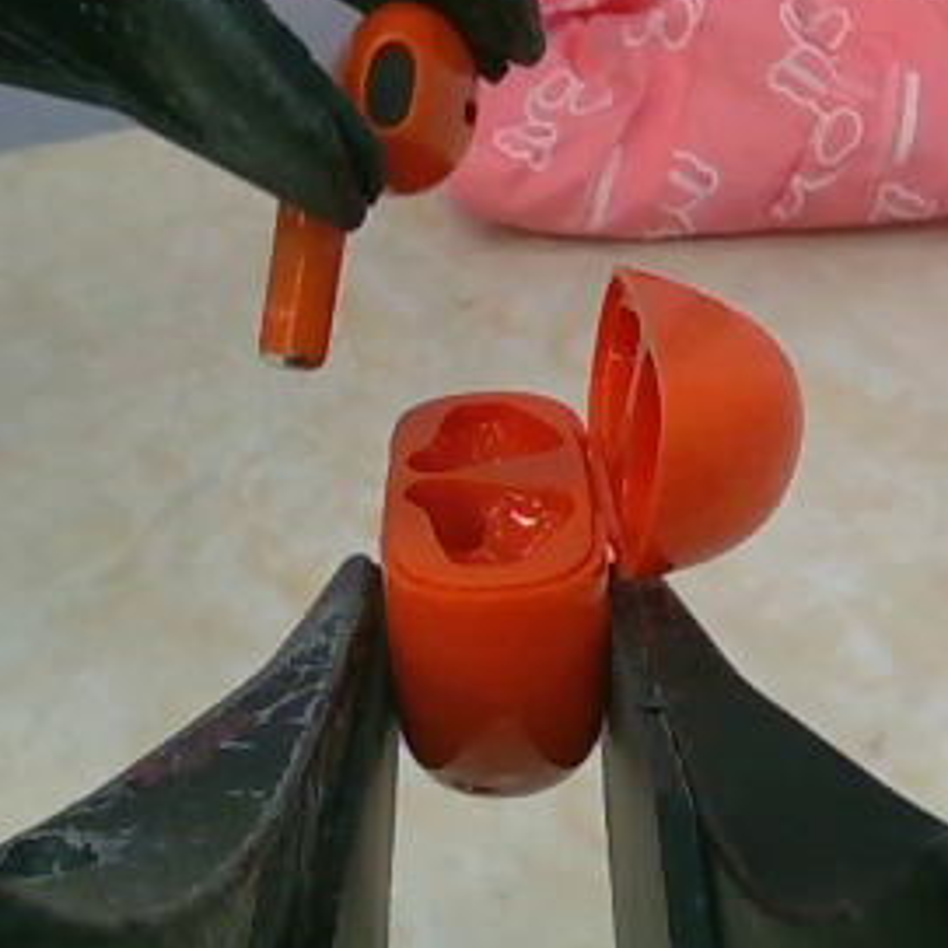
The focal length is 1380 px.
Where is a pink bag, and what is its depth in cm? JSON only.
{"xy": [792, 43], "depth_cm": 61.1}
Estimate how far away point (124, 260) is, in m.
0.611
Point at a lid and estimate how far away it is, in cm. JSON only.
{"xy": [690, 386], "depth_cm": 11.6}
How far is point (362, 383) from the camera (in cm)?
54.8
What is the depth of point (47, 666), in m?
0.434
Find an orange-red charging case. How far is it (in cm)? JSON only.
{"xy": [522, 501], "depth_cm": 12.7}
